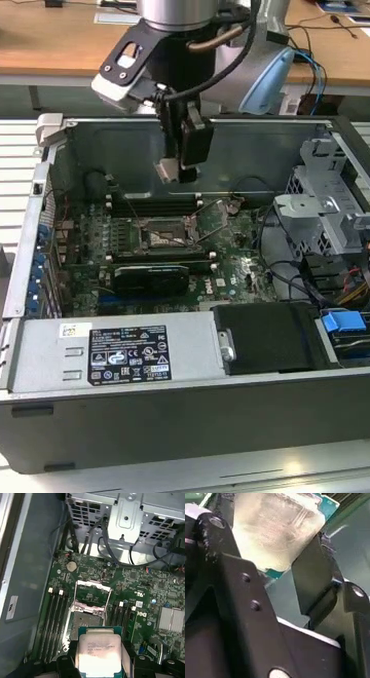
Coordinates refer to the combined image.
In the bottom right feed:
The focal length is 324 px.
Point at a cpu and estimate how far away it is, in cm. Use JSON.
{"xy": [275, 514], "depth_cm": 14.3}
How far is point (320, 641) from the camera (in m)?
0.09
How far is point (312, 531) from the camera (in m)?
0.15
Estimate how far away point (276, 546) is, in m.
0.15
